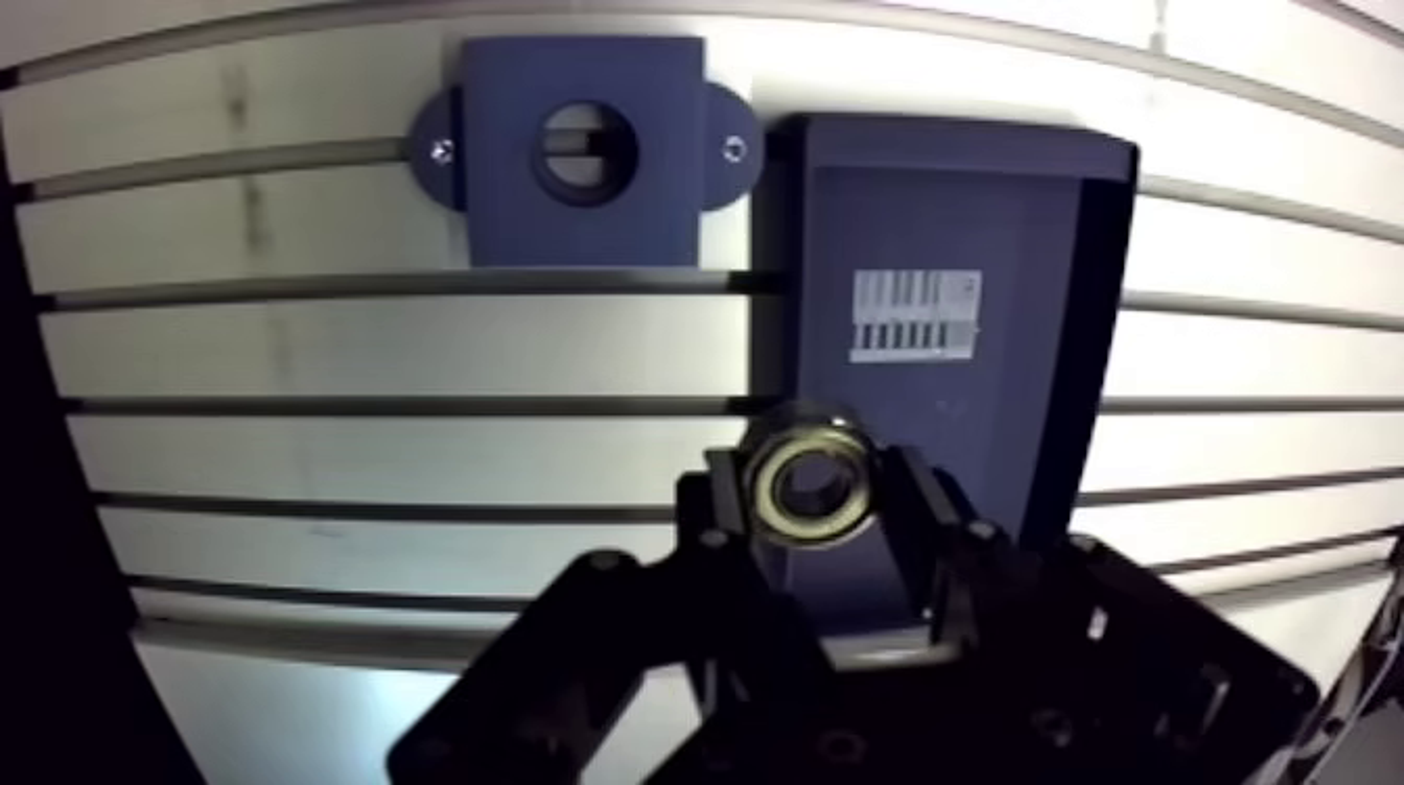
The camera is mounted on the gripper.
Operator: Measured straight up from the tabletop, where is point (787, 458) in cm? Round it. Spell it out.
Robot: thirteen centimetres
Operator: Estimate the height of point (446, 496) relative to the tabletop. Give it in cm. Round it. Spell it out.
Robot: zero centimetres
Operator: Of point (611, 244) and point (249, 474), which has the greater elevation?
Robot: point (611, 244)
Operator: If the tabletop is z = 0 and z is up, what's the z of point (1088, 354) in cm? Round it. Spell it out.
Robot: two centimetres
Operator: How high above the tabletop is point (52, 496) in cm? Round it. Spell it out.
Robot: two centimetres
